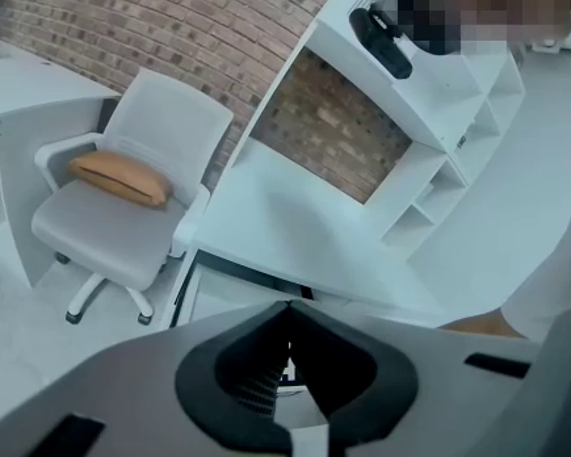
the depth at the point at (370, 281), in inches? 22.7 in
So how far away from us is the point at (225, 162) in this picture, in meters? 0.864 m
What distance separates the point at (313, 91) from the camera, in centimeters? 72.7 cm
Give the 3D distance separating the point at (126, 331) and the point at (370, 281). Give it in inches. 36.0 in
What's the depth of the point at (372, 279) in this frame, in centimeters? 59.6 cm
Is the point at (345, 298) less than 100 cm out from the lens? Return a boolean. True
